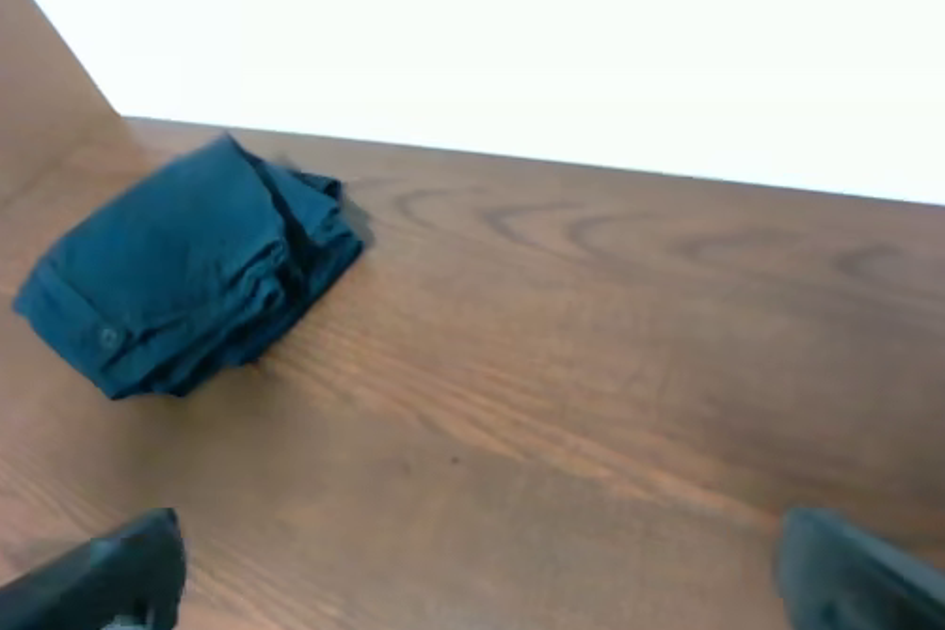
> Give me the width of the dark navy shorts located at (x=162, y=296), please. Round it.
33 cm
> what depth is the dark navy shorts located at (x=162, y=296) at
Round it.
57 cm
